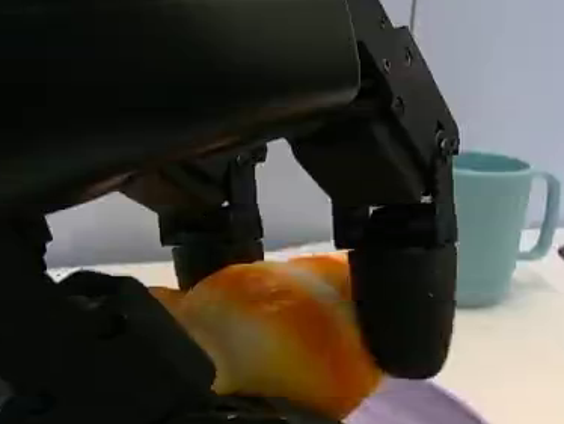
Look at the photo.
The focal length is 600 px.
Question: How far is the surface at [293, 190] from me, looking through this camera?
[A] 15.2cm
[B] 49.4cm
[C] 27.4cm
[D] 8.5cm
Answer: [B]

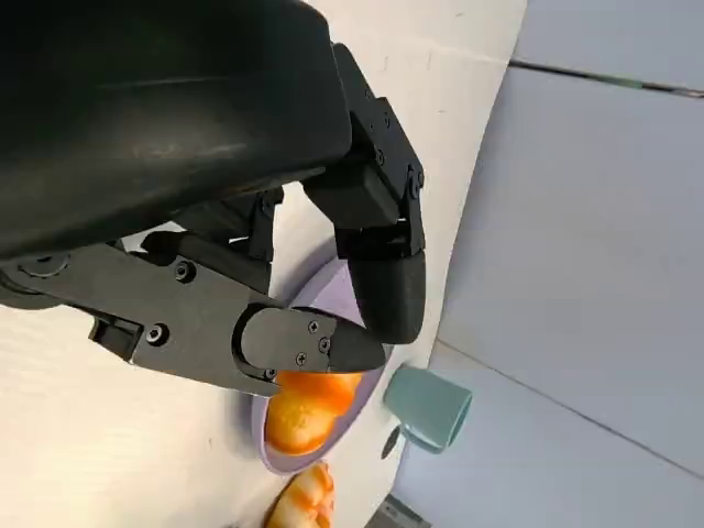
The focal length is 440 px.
Question: How far is the plate at [262, 425] from me, looking through this camera?
[A] 47.8cm
[B] 14.6cm
[C] 8.1cm
[D] 26.4cm
Answer: [D]

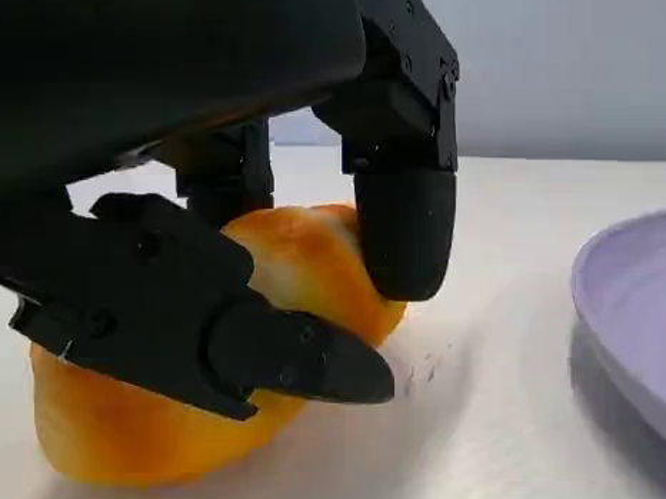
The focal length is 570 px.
Question: How far is the surface at [290, 185] from me, looking through this camera?
[A] 28.6cm
[B] 40.7cm
Answer: [B]

